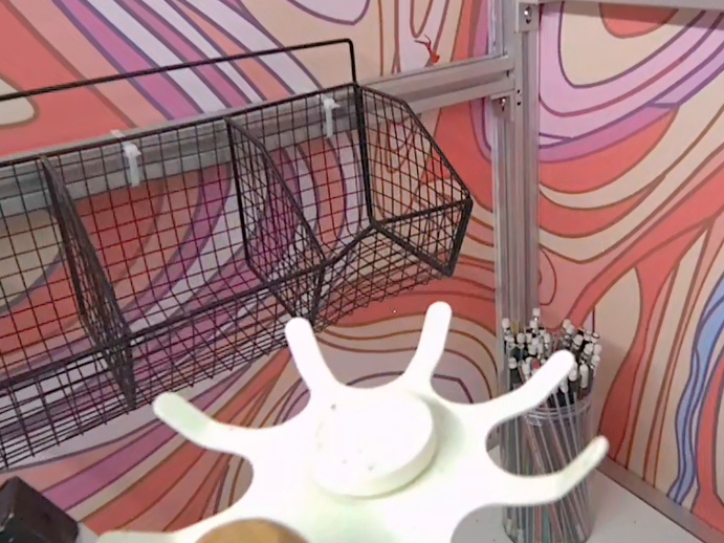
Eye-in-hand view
**In this photo, does the spot at pixel column 362, row 427 lie less than 10 cm from the point the shot was taken from?
a. No
b. Yes**
a

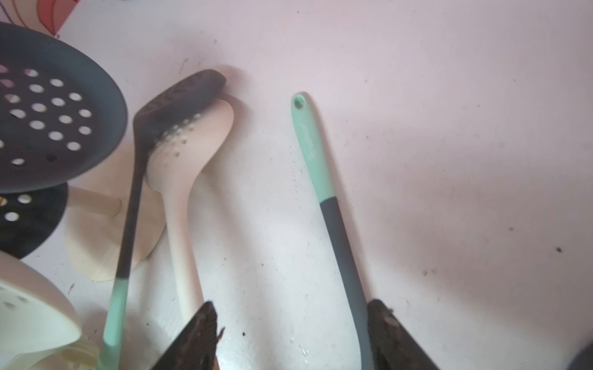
**In this photo, does the grey skimmer seen at column 332, row 216 lie less than 8 cm from the point the shot was taken from?
a. Yes
b. No**
b

